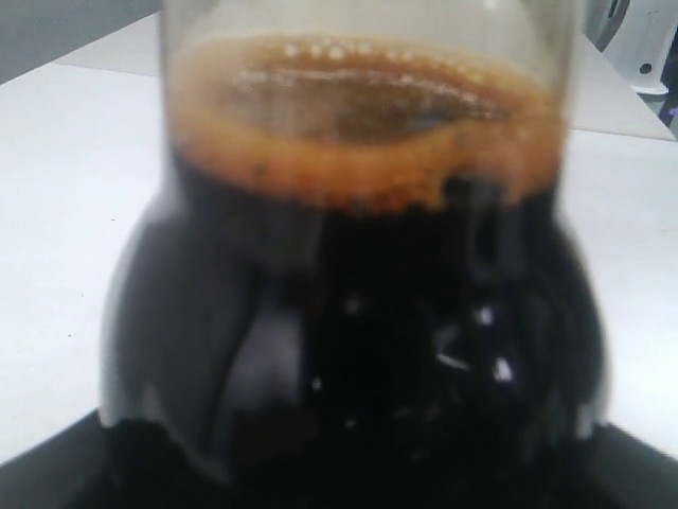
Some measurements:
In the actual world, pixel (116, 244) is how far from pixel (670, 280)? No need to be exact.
Straight line: 36 centimeters.
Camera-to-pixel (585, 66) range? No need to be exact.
It's about 72 centimeters away.
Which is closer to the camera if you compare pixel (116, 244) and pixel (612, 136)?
Pixel (116, 244) is in front.
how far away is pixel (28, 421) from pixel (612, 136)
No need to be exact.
The distance is about 54 centimeters.
